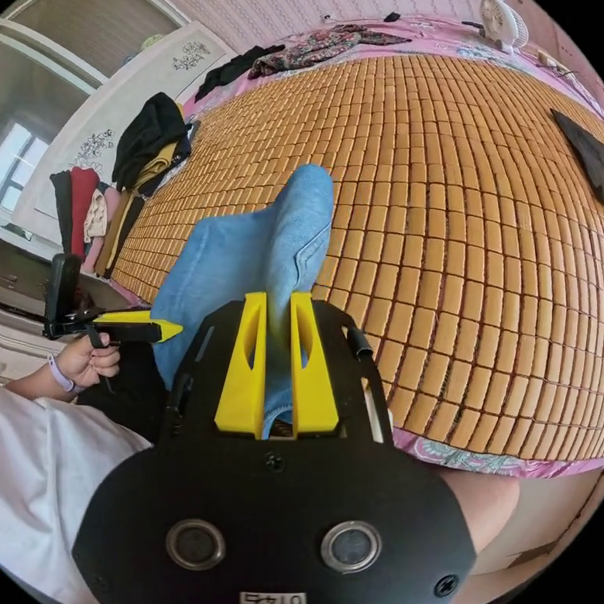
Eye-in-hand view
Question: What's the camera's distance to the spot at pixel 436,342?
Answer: 0.191m

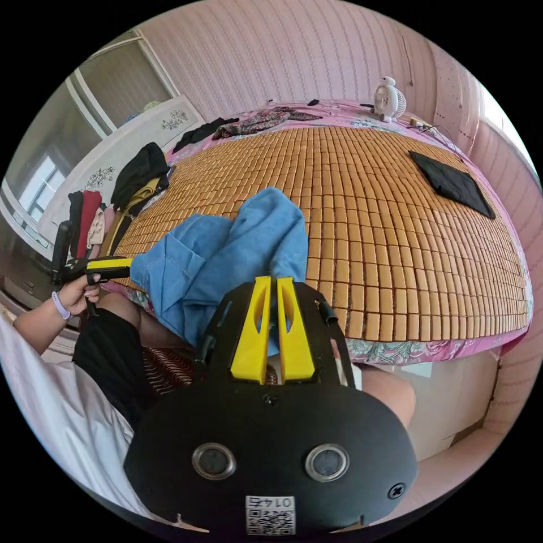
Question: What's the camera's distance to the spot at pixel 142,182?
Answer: 0.439m

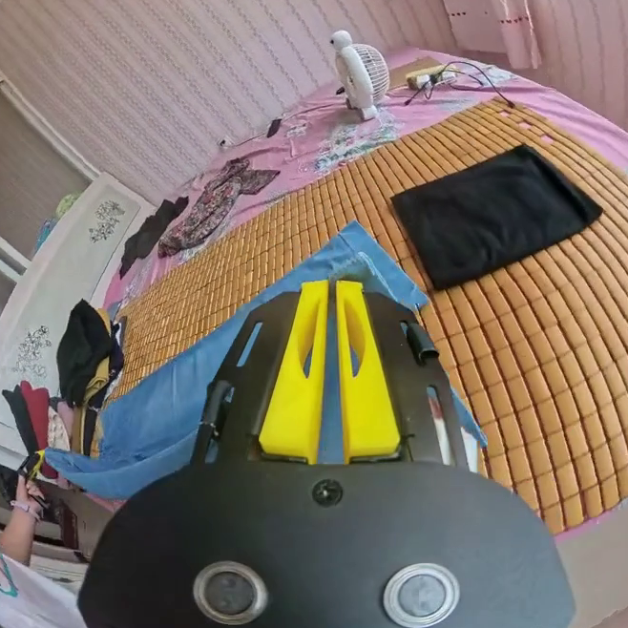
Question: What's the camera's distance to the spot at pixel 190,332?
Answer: 0.673m

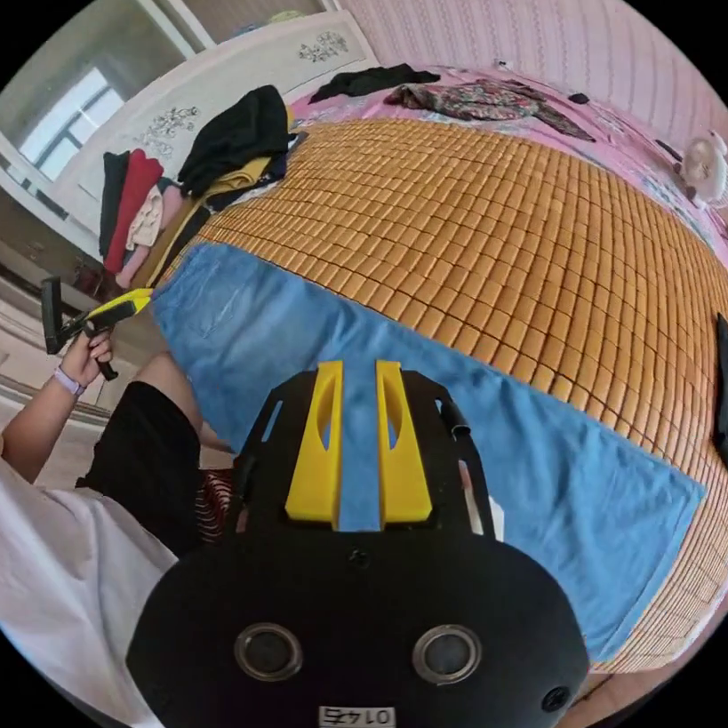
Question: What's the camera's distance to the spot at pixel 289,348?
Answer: 0.315m

